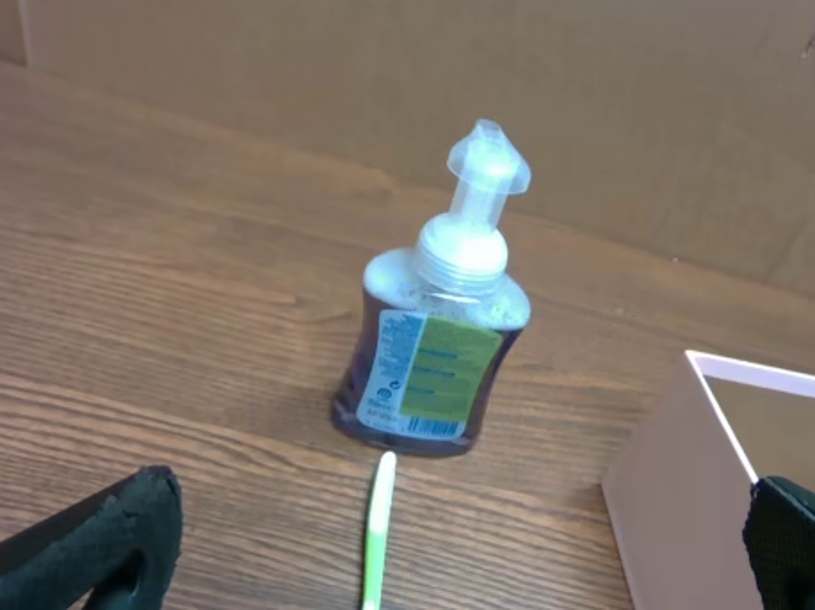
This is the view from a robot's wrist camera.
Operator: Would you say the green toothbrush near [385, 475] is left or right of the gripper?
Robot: left
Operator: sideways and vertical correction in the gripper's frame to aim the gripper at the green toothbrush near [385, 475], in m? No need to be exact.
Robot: 0.04 left, 0.13 down
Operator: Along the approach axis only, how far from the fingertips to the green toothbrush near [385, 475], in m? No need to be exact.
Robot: 0.14
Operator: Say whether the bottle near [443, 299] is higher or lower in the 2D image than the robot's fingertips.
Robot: higher
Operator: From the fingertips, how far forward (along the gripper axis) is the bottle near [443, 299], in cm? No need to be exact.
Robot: 16
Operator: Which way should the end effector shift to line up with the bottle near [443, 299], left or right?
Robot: left
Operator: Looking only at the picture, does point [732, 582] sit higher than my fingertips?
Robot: no
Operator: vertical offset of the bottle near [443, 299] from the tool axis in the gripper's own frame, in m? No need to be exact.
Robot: 0.04 down
